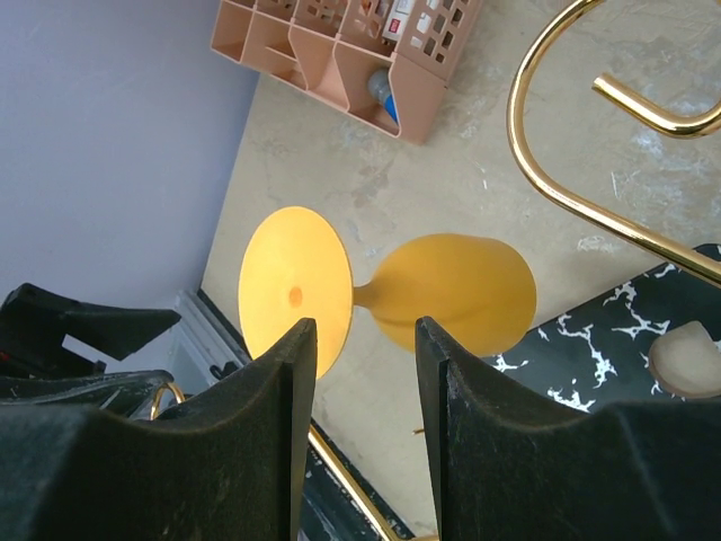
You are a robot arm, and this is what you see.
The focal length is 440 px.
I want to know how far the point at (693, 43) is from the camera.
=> About 31.9 cm
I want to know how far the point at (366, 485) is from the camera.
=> About 54.6 cm
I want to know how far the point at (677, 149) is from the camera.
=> About 32.7 cm
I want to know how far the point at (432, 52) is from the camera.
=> About 41.6 cm
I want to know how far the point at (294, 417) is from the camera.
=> About 9.8 cm
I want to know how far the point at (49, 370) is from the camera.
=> About 33.7 cm
